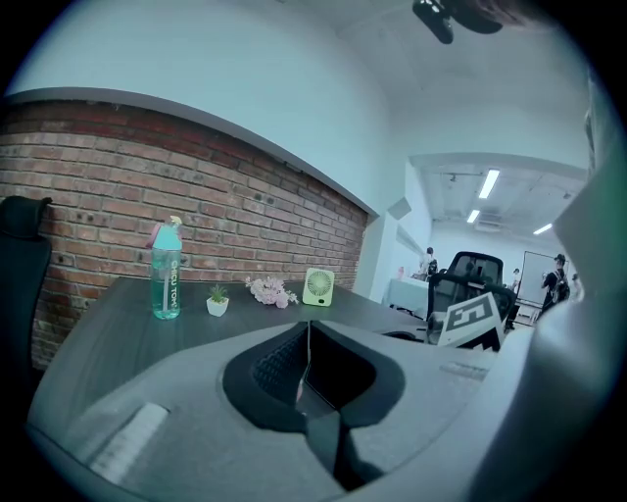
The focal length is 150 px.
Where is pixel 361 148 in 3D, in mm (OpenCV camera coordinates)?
(381, -785, 997)

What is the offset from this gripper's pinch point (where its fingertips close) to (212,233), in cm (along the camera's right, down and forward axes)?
(-45.2, -12.0, 47.4)

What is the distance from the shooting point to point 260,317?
0.452m

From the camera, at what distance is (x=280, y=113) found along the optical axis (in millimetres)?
544

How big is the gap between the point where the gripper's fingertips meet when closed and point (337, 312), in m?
0.556

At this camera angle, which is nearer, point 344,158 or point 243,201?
point 243,201

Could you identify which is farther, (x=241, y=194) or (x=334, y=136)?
(x=334, y=136)

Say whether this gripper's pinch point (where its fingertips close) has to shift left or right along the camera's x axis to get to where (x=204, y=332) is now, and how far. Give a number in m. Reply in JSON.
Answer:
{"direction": "left", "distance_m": 0.285}

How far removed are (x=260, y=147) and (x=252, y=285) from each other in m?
0.638

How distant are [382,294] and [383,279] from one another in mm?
204

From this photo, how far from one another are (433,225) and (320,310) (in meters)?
5.045

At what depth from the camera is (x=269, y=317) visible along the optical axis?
468 mm

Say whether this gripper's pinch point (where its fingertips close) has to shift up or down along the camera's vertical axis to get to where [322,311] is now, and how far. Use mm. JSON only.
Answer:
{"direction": "down", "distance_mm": 211}

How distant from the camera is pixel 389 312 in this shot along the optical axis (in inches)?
27.14

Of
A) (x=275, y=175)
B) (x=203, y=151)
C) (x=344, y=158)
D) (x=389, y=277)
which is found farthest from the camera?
(x=389, y=277)

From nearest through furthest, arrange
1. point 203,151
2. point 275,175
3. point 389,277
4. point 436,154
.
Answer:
point 203,151, point 275,175, point 436,154, point 389,277

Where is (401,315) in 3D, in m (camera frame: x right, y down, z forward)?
(0.462, 0.345, 0.664)

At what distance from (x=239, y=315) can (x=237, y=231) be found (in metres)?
0.395

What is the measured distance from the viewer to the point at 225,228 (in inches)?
24.51

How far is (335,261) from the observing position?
1.212 m

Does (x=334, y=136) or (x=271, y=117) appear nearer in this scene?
(x=271, y=117)

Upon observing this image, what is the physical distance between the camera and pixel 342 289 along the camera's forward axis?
97.1 centimetres

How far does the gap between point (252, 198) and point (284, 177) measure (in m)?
0.226

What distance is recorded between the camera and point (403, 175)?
120.6 cm

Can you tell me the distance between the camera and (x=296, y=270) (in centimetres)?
94.7

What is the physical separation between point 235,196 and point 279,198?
0.239m

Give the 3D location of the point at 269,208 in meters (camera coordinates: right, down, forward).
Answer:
(-0.224, -0.215, 0.754)
